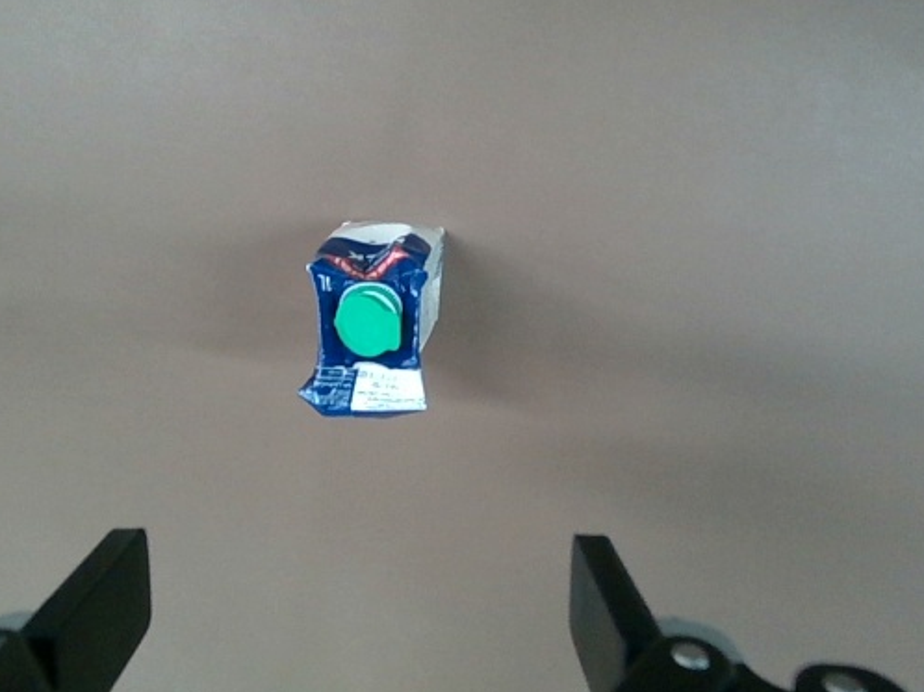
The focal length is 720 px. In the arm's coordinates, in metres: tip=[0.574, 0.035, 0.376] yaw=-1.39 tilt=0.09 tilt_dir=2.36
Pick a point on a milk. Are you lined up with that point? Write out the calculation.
Milk: at (370, 323)
Spot straight below the gripper: (415, 358)
Error right in the picture ≈ -0.020 m
Error up in the picture ≈ 0.017 m
Picture right, in the arm's axes = (cos(yaw), sin(yaw)) = (cos(-1.39), sin(-1.39)) = (0.180, -0.984)
Picture up, in the arm's axes = (-sin(yaw), cos(yaw)) = (0.984, 0.180)
Move = error right · picture right + error up · picture up = -0.020 · (0.180, -0.984) + 0.017 · (0.984, 0.180) = (0.013, 0.023) m
Goal = tip + move = (0.574, 0.035) + (0.013, 0.023) = (0.587, 0.058) m
Distance to move = √(0.013² + 0.023²) = 0.026 m
Lined up (within 0.02 m)? 0.026 ≥ 0.02, so no
